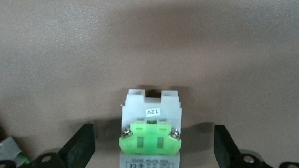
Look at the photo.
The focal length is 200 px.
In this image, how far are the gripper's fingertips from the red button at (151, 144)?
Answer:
about 1.7 inches
